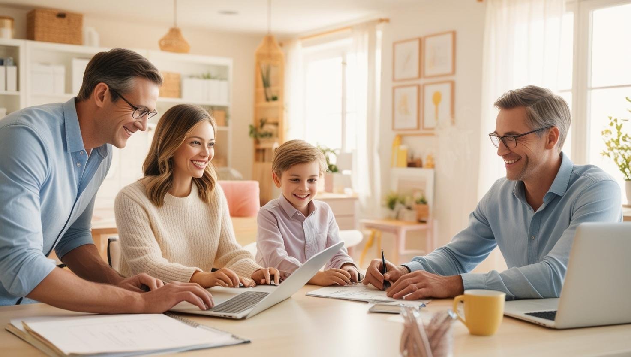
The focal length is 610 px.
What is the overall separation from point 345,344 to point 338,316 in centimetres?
24

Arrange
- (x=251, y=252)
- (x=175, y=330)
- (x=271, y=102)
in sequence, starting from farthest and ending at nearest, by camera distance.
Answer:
(x=271, y=102) → (x=251, y=252) → (x=175, y=330)

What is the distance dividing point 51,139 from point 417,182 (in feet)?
15.1

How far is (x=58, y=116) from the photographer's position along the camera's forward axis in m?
1.66

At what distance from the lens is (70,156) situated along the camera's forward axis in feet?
5.53

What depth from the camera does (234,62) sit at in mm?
8039

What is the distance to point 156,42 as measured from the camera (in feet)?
24.3

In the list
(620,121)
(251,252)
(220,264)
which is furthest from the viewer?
(620,121)

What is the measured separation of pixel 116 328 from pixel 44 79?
5770 millimetres

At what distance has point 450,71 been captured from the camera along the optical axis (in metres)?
5.60

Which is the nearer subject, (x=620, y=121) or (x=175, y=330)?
(x=175, y=330)

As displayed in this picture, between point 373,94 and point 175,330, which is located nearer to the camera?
point 175,330

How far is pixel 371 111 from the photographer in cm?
642

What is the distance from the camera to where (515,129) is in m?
2.02

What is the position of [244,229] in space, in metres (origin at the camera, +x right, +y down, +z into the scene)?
(-0.49, 0.35, 4.22)

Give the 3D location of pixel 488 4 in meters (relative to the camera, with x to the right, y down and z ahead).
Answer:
(1.45, -1.46, 5.17)

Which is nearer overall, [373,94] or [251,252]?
[251,252]

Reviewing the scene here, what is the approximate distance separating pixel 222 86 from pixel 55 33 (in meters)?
1.91

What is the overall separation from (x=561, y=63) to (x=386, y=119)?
205cm

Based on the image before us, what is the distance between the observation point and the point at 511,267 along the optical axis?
206cm

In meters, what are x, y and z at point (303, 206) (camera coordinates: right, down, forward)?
(-0.05, 0.11, 2.35)

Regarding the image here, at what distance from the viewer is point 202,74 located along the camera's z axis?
293 inches

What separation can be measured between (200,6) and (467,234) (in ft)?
16.0
